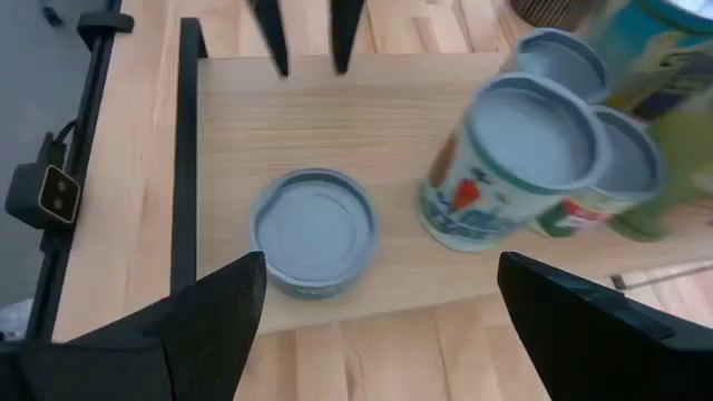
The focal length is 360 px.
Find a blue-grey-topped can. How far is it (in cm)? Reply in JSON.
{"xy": [313, 216], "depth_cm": 18.4}
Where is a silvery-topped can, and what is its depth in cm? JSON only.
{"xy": [553, 55], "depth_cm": 23.2}
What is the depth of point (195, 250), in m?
0.168
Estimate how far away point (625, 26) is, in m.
0.216
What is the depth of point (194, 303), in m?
0.071
